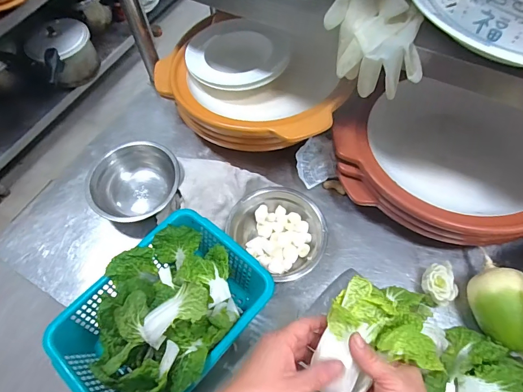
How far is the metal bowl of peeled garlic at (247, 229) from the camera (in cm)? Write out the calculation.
Opposite edges: (244, 195), (315, 266)
Physical size ≈ 18.1 cm
Apparent size = sqrt((315 - 244)^2 + (266 - 195)^2) = 100 px
Focal length ≈ 370 px
Depth = focal length * physical size / apparent size = 370 * 18.1 / 100 = 67.0 cm
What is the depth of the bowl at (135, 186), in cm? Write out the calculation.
Opposite edges: (86, 180), (183, 179)
Physical size ≈ 18.9 cm
Apparent size = sqrt((183 - 86)^2 + (180 - 179)^2) = 97 px
Depth = focal length * physical size / apparent size = 370 * 18.9 / 97 = 72.1 cm
